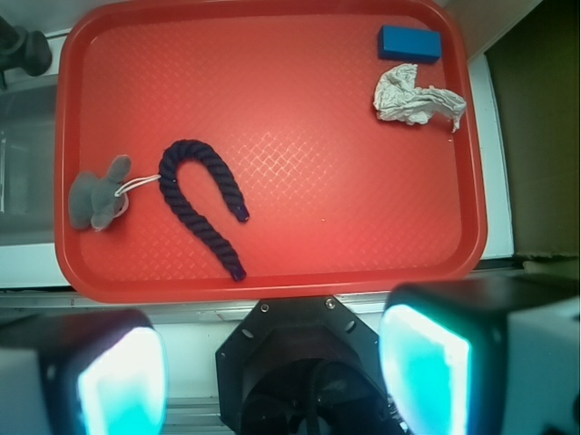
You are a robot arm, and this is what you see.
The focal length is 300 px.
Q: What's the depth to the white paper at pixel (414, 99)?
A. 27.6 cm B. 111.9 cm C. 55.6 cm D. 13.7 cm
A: A
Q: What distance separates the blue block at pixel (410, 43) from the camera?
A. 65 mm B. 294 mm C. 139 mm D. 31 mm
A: B
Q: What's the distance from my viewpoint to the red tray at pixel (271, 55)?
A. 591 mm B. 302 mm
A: B
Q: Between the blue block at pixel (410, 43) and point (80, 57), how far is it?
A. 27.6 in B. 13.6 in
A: B
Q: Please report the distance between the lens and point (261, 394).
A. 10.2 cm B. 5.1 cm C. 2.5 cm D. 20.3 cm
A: D
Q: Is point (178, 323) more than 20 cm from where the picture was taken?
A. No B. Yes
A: B
